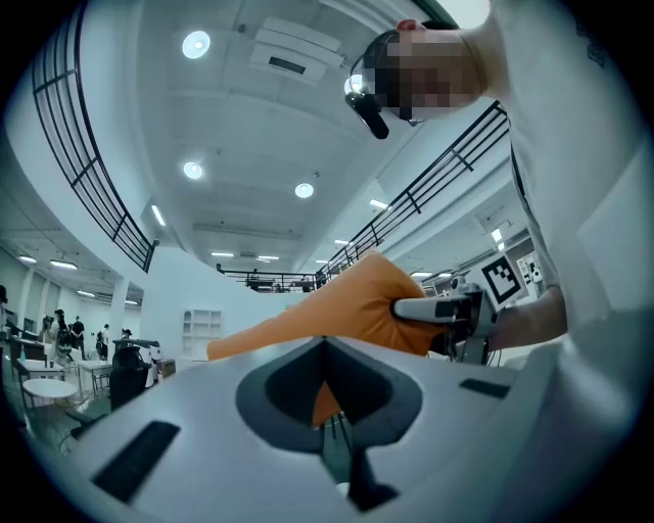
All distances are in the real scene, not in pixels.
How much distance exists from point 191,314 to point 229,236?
4.72 meters

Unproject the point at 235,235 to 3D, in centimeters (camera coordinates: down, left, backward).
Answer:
(-124.1, 432.6, -671.3)

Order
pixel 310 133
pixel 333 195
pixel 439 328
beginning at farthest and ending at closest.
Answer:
pixel 333 195
pixel 310 133
pixel 439 328

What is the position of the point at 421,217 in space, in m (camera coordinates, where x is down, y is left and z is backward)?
(-0.825, -1.777, -2.542)

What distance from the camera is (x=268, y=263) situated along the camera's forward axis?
9110 mm

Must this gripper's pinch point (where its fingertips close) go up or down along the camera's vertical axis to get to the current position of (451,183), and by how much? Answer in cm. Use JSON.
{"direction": "up", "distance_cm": 152.1}

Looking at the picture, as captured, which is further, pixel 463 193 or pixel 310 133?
pixel 310 133

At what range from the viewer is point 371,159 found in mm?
3858

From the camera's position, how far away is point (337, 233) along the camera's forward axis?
7436 millimetres

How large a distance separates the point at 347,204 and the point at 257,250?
582.8 cm

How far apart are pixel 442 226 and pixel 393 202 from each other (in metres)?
1.44

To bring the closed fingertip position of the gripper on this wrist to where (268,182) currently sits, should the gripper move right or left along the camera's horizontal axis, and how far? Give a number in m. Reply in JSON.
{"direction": "left", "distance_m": 2.003}

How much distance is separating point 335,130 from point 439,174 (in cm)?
300.6

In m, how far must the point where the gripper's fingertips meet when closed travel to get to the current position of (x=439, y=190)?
3.52

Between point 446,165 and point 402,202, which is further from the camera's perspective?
point 402,202

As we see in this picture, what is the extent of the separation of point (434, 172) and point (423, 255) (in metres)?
2.15

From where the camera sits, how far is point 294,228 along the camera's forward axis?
284.62 inches

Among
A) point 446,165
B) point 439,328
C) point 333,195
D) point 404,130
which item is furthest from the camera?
point 333,195

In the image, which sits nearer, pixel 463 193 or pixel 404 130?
pixel 463 193

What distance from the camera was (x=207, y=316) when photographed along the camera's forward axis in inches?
122.32

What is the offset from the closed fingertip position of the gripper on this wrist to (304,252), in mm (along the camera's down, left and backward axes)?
(-503, 1169, -7953)

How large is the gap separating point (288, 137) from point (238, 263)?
728.5 centimetres

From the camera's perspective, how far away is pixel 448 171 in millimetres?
2252

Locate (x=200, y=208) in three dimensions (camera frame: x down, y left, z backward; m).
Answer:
(-2.087, 4.966, -4.955)

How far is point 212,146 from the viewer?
3.16 meters

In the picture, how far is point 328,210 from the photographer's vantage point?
579.3 cm

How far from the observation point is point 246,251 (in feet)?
26.60
